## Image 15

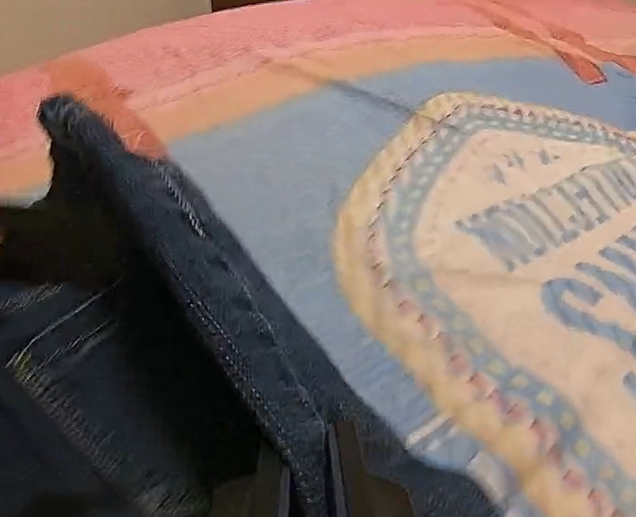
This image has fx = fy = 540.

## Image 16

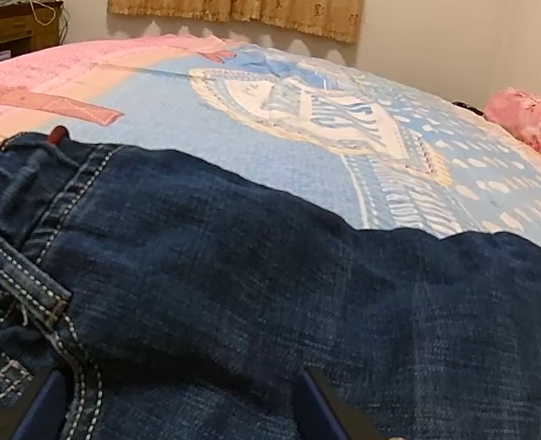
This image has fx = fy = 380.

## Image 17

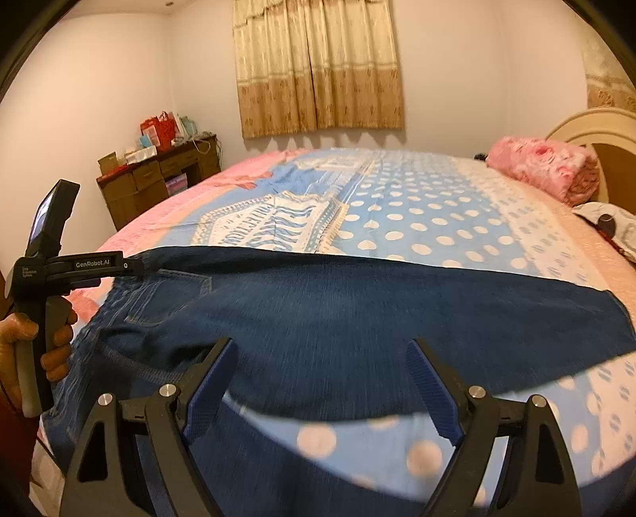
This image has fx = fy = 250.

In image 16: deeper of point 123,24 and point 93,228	Point 123,24
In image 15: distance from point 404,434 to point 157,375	4 inches
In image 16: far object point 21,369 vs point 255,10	Point 255,10
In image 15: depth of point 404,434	7 inches
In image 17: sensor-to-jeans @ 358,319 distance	10 inches
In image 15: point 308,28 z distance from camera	19 inches
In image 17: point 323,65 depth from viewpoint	58 inches
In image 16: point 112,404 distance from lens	4 inches
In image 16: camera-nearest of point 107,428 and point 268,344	Point 107,428
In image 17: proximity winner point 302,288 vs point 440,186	Point 302,288
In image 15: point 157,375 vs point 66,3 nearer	Point 157,375
